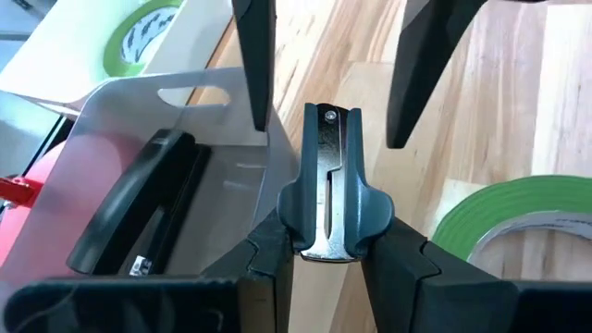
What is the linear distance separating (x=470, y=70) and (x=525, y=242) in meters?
0.124

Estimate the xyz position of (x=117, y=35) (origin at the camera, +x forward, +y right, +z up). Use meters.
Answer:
(0.332, -0.202, 0.150)

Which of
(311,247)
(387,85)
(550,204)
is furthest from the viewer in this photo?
(387,85)

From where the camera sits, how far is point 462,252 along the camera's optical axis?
0.151 m

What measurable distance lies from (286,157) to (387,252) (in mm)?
126

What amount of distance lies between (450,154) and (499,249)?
0.207 ft

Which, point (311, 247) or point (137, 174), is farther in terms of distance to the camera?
point (137, 174)

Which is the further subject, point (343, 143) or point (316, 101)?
point (316, 101)

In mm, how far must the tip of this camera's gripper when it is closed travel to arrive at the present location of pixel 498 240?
121

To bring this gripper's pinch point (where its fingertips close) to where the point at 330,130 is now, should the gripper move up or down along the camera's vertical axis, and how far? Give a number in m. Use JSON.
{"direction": "up", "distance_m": 0.032}

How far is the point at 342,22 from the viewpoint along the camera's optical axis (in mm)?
277

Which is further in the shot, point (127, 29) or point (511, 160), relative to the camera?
point (127, 29)

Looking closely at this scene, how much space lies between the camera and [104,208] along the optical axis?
196 mm

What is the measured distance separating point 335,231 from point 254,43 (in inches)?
2.67

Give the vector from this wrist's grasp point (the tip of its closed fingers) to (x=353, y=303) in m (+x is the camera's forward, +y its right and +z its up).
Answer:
(0.069, 0.023, -0.061)

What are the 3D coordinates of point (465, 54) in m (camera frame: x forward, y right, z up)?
(0.223, 0.126, 0.086)

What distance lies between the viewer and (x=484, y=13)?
23.1 cm

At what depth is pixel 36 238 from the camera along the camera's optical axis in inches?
6.98

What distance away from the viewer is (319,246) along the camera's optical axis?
87mm

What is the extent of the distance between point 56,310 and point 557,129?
241 mm

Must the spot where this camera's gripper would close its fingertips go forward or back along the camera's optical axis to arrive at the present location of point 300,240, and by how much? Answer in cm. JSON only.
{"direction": "back", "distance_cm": 2.4}

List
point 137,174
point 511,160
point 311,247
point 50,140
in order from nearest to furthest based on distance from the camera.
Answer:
1. point 311,247
2. point 511,160
3. point 137,174
4. point 50,140

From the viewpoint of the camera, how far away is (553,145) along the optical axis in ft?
0.584

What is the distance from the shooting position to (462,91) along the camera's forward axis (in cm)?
21.1

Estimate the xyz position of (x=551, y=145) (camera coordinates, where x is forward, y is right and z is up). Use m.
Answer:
(0.178, 0.153, 0.014)

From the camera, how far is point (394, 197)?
0.196 metres

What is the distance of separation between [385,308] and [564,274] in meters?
0.141
